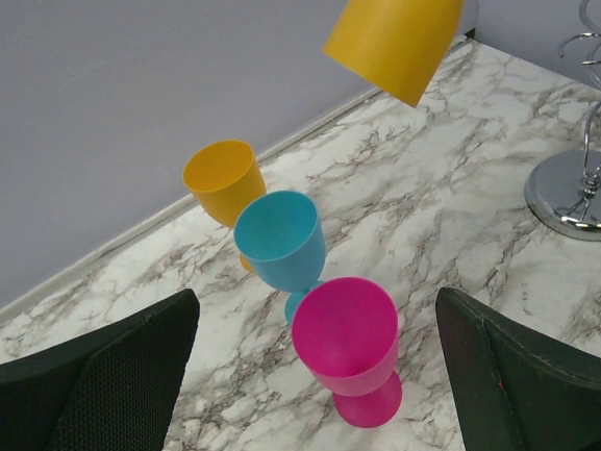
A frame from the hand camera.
**Question:** After the gripper moves 60mm in its pointing direction, are the fingertips short of the point level with the pink plastic goblet @ (346, 322)?
(A) Yes (B) No
**Answer:** (A)

**Question:** On which side of the pink plastic goblet @ (346, 322) does the gripper appear in the picture, right or left?
(A) right (B) left
**Answer:** (B)

